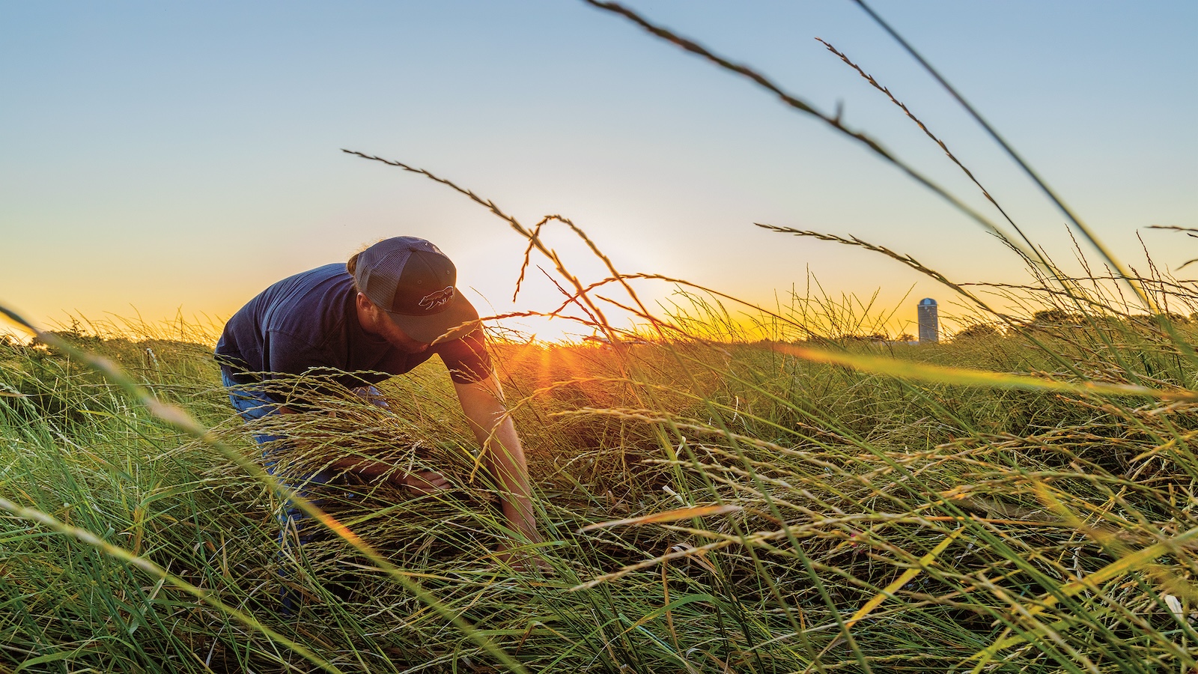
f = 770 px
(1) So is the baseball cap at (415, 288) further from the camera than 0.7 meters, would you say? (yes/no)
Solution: yes
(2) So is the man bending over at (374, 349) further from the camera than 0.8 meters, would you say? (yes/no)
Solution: yes
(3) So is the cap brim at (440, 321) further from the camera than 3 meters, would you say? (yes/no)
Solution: no
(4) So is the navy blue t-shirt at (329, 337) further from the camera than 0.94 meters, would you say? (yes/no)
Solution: yes
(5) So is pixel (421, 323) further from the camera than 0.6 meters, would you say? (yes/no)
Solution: yes
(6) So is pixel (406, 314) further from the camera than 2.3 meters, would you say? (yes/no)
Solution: no
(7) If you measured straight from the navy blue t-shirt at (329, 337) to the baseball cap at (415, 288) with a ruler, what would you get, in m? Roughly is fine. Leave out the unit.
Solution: 0.2
